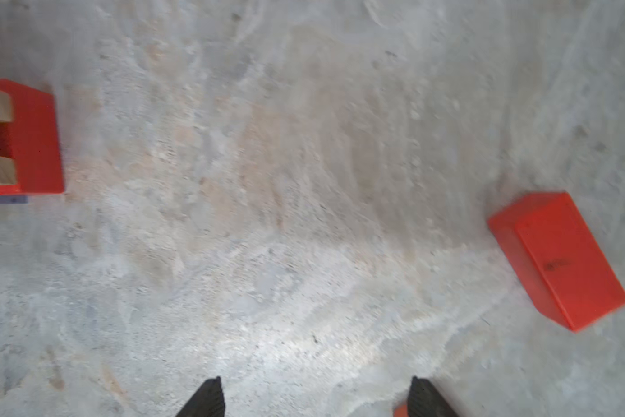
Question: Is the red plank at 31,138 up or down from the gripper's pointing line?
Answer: The gripper should go up.

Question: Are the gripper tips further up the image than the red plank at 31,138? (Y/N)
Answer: N.

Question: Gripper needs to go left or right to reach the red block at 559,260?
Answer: Confirmed: right.

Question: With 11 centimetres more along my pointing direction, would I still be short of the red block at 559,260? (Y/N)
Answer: N.

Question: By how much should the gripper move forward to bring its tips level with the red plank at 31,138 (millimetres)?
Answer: It's 127 millimetres.

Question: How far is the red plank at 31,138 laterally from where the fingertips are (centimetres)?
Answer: My estimate is 16.9 centimetres to the left.

